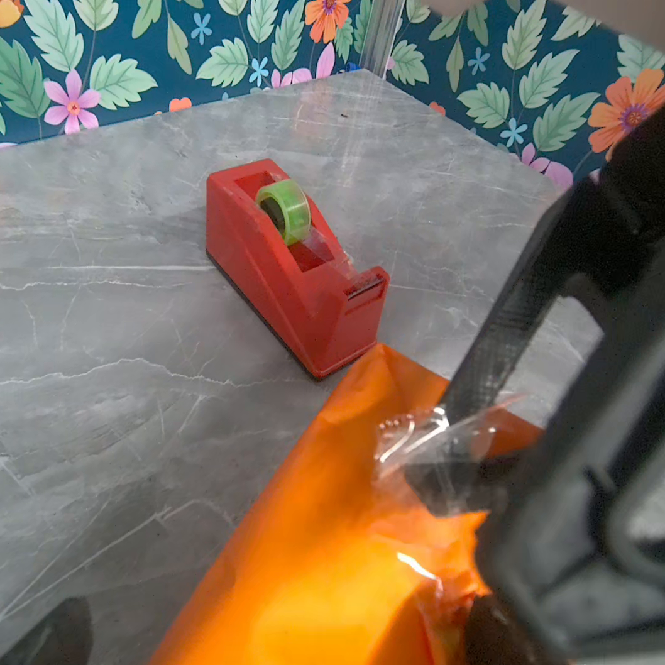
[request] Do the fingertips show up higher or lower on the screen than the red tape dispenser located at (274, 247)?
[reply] Lower
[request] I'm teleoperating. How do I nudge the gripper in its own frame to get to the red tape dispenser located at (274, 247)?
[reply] 0.8 cm to the left; 3.4 cm up; 22.2 cm forward
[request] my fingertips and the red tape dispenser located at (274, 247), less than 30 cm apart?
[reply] Yes
